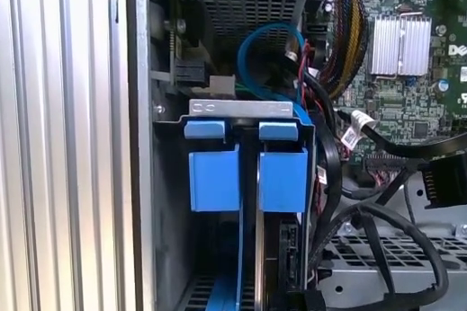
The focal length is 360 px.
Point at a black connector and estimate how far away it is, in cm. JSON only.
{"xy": [451, 179], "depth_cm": 9.8}
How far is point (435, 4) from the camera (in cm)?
27.2
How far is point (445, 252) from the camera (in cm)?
26.3
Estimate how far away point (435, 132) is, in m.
0.288
